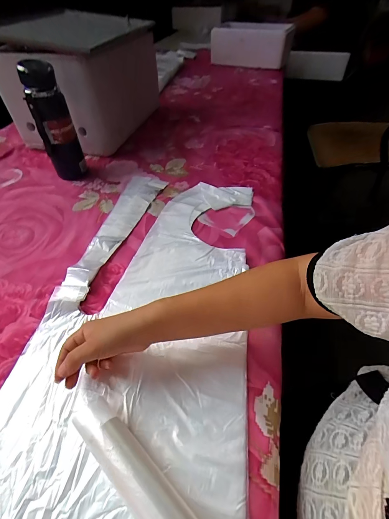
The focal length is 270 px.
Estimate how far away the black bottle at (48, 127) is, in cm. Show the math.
Opposite edges: (29, 59), (75, 180)
Real size ≈ 30.0 cm
Apparent size = sqrt((75 - 29)^2 + (180 - 59)^2) = 129 px
Distance = focal length * real size / apparent size = 270 * 30.0 / 129 = 62.8 cm
